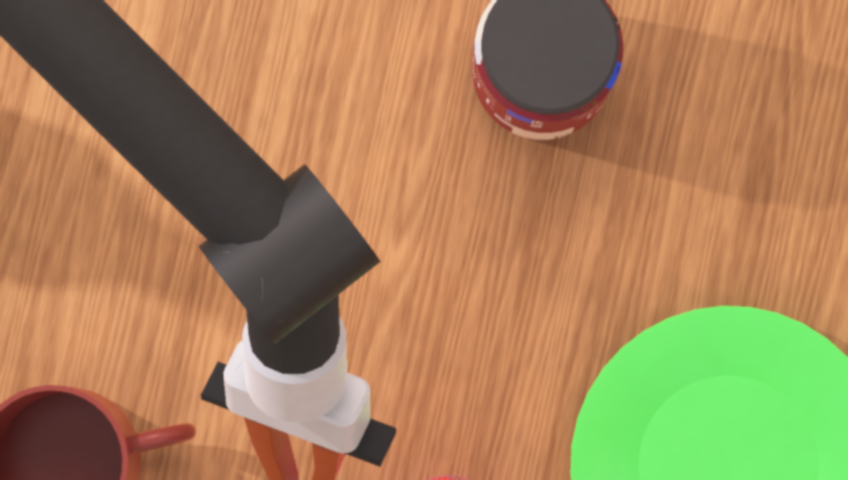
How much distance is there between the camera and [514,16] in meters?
1.687

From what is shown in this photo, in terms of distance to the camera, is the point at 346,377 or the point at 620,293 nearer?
the point at 346,377

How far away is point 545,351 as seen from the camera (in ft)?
5.917

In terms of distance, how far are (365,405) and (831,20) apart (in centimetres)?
51.6

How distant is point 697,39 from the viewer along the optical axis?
181.5 centimetres

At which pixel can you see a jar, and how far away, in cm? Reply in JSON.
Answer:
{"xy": [546, 64], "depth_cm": 168.5}

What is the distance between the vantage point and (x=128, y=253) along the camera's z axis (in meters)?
1.808

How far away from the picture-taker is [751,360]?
179.5 centimetres

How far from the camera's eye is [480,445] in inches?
70.88

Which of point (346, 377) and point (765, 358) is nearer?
point (346, 377)

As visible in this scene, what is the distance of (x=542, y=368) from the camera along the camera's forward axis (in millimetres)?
1803

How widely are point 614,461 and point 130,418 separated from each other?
279mm

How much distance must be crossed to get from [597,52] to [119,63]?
1.514ft

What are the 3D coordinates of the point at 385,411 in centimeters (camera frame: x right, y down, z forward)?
(-2.2, 9.9, 180.2)

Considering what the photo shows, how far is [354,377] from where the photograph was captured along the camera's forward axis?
1.422 m

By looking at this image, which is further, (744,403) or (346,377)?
(744,403)

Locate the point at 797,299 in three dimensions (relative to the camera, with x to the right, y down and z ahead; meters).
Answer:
(0.215, 0.034, 1.805)

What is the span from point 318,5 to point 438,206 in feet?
0.446
